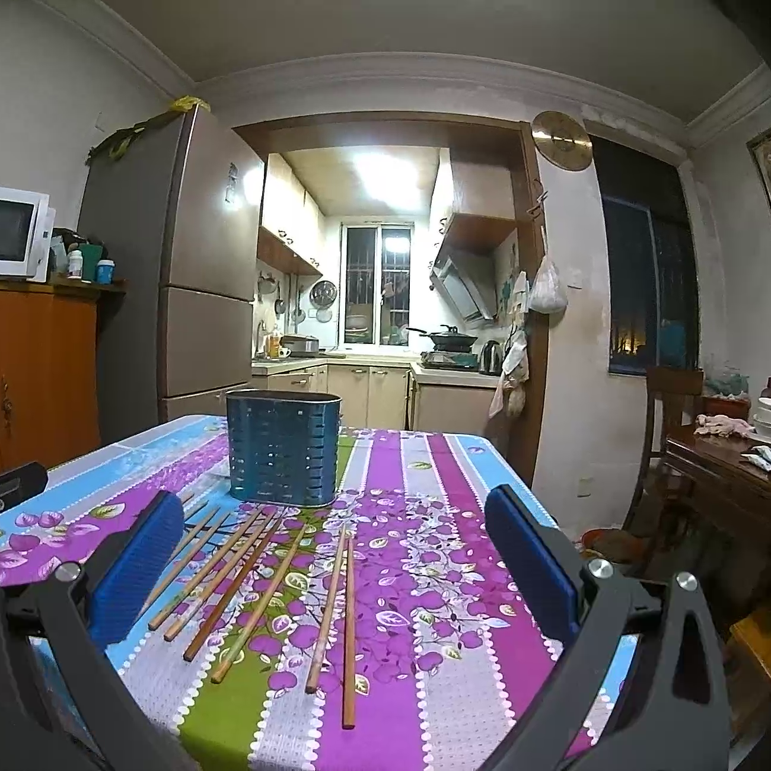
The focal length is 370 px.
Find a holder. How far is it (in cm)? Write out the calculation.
Pixel: (283, 445)
Edge pixels: (227, 445), (337, 452)
Size in pixels = √((337 − 227)² + (452 − 445)²) = 110 px
True size ≈ 14.4 cm
Distance from the camera = focal length × true size / size in pixels = 370 × 14.4 / 110 = 48.4 cm
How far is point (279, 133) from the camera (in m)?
1.58
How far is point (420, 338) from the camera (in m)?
3.70
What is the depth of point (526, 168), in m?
1.33
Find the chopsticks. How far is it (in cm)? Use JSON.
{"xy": [271, 589], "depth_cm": 28.2}
